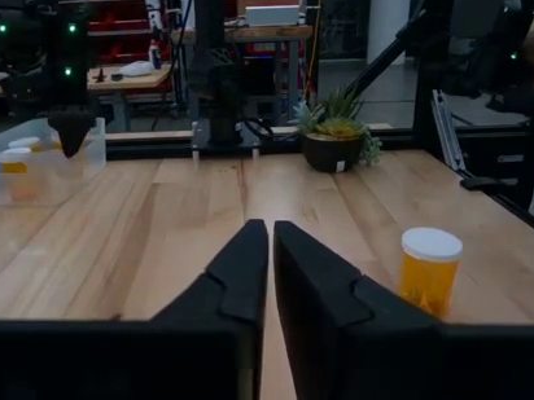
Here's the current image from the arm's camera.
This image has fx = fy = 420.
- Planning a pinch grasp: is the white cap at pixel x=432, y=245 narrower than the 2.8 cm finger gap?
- No.
